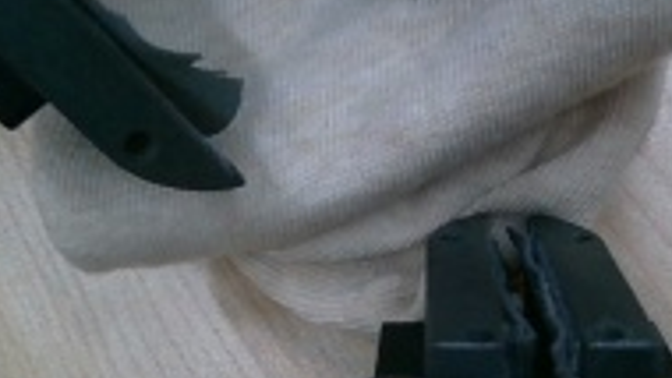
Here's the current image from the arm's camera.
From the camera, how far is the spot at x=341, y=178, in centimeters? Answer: 9.1 centimeters
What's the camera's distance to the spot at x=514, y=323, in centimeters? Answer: 6.7 centimeters
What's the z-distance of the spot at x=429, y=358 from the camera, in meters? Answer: 0.062 meters
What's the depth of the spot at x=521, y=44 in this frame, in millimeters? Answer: 84 millimeters
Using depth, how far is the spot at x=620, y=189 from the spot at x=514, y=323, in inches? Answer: 2.1 inches
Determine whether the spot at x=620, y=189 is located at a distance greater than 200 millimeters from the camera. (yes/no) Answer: no
